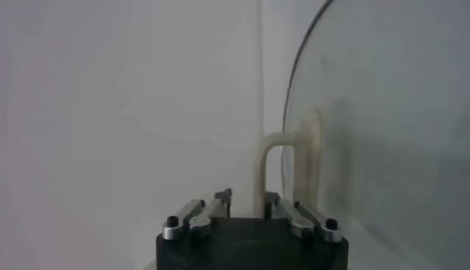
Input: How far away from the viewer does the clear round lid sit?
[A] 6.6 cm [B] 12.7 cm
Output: [B]
